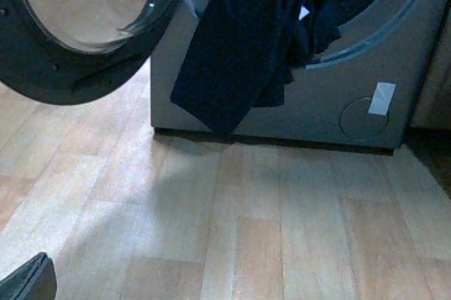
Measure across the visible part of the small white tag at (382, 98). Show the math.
True span: about 7.4 cm
Opposite edges: (377, 114), (387, 83)
Span in the image = sqrt((387 - 377)^2 + (114 - 83)^2) = 33 px
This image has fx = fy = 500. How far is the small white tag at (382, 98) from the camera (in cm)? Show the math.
Distance from the camera = focal length * true span / span in the image = 500 * 7.4 / 33 = 112.1 cm
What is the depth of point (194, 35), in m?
1.05
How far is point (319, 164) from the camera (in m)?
1.18
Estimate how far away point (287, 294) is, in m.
0.81
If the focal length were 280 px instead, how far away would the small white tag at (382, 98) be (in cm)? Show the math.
Distance from the camera = focal length * true span / span in the image = 280 * 7.4 / 33 = 62.8 cm
